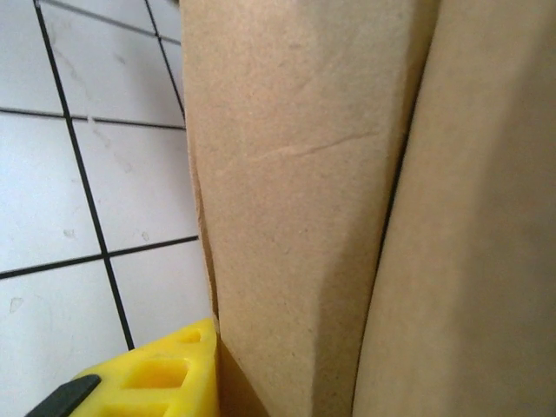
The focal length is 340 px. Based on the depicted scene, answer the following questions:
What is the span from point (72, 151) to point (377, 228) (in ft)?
0.762

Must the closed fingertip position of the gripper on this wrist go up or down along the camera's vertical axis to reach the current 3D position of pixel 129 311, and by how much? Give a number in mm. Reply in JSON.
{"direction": "down", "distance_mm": 28}

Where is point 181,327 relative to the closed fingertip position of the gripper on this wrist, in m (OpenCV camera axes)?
(-0.069, 0.045, 0.143)

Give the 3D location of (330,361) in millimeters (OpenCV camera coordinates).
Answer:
(10, 27, 63)

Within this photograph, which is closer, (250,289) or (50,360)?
(250,289)

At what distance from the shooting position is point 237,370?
7.3 cm

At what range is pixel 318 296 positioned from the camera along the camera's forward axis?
0.200 ft

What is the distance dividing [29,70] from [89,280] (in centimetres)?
14.6

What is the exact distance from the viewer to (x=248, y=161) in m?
0.063

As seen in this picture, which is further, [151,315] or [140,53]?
[140,53]

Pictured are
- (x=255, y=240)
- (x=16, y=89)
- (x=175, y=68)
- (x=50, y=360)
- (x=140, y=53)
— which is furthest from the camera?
(x=175, y=68)

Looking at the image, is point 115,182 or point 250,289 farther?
point 115,182

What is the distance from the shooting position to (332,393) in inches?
2.55

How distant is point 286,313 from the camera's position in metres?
0.064

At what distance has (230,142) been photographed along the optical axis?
0.064 m

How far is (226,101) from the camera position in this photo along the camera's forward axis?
0.063 metres

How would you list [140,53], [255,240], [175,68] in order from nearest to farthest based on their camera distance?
[255,240] < [140,53] < [175,68]

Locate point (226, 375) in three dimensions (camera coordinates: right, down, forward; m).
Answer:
(-0.011, 0.034, 0.072)

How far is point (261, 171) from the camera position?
6.2 centimetres

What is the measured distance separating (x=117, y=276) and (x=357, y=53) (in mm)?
212

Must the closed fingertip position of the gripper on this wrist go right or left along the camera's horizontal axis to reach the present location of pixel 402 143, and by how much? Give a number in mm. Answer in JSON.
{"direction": "right", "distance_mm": 18}

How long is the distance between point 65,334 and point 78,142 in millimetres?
125

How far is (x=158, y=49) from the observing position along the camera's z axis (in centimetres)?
32.0

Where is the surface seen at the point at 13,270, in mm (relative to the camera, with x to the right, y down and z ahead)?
(-140, 31, 180)

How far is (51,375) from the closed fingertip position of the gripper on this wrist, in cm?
15.4

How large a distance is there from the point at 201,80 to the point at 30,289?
180 mm

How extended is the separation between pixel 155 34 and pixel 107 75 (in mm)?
88
